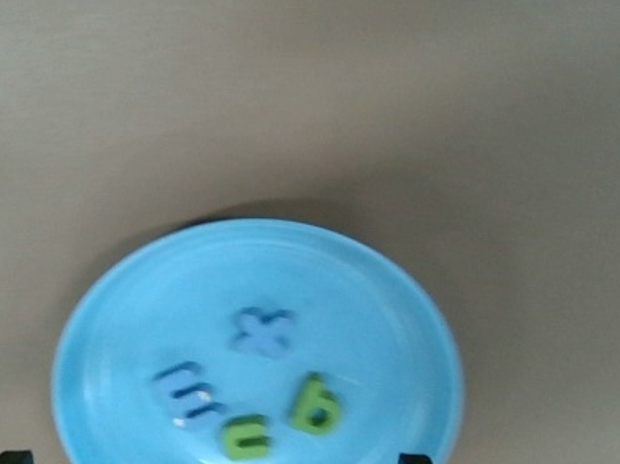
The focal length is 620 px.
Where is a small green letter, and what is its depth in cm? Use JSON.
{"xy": [317, 409], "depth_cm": 32.8}
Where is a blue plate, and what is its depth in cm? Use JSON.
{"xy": [251, 369], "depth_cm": 32.1}
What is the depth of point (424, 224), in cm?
29.7
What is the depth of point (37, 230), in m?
0.300
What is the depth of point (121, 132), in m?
0.283
